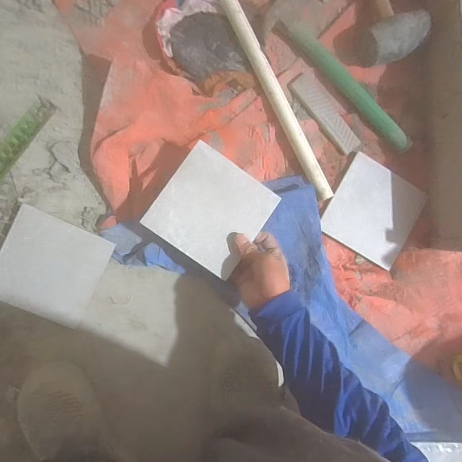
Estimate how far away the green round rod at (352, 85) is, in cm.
51.5
